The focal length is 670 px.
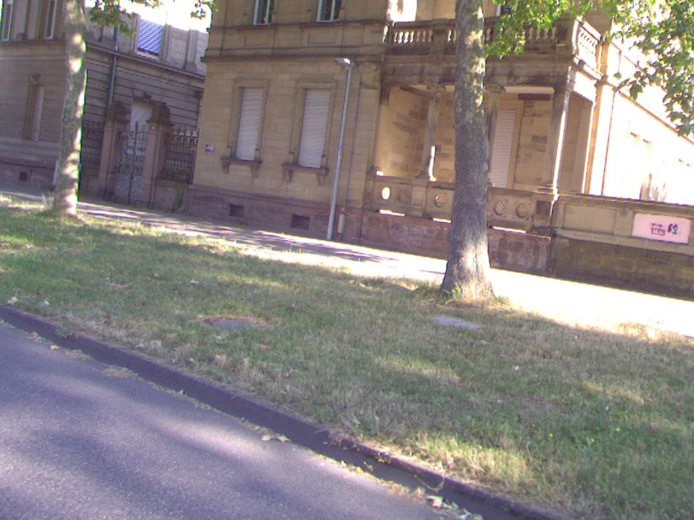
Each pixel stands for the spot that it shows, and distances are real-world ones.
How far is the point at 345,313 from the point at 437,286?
2.10 m

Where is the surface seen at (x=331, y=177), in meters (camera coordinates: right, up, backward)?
(-0.39, 2.11, -17.91)

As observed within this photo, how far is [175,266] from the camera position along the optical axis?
10.2 meters

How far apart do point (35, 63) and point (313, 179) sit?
15.6 m

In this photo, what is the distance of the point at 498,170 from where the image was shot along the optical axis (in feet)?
55.7

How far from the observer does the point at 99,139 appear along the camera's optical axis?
27.1m

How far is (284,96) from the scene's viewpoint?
1917 cm

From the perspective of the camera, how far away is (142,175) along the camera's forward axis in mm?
28716

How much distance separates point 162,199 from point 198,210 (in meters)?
2.02

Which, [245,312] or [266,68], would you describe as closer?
[245,312]

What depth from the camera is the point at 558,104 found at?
13802 mm

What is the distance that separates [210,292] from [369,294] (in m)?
2.12

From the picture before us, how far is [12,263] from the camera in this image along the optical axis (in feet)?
29.6

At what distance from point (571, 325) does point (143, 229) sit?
987 cm

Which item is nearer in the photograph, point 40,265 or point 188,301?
point 188,301

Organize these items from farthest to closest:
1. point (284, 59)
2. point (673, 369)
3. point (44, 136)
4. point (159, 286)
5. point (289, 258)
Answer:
point (44, 136), point (284, 59), point (289, 258), point (159, 286), point (673, 369)

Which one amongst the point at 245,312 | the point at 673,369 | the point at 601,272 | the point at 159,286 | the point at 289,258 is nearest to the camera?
the point at 673,369

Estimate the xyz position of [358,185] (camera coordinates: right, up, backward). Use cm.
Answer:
(34, 185, -1729)

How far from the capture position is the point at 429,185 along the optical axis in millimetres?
15978

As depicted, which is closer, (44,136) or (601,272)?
(601,272)

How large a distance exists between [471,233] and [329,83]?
33.5ft

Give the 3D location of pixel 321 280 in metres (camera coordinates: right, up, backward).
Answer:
(-0.34, -0.29, -9.98)

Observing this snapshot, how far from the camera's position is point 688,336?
8.06 m
